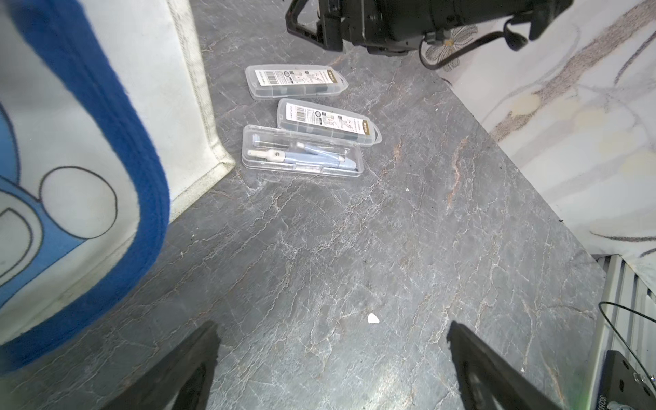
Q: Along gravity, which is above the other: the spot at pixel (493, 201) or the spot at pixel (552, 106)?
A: the spot at pixel (552, 106)
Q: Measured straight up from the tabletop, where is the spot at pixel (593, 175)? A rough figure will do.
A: 5 centimetres
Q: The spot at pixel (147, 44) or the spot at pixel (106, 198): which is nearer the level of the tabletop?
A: the spot at pixel (106, 198)
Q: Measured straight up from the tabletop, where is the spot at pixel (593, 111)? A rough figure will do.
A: 11 centimetres
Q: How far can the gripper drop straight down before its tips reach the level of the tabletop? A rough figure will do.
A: 11 centimetres
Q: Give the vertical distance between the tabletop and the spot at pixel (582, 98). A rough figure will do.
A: 11 centimetres
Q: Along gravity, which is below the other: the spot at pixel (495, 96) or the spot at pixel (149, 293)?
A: the spot at pixel (149, 293)
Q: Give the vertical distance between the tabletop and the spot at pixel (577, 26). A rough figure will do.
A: 16 centimetres
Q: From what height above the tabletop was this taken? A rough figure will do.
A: 21 centimetres
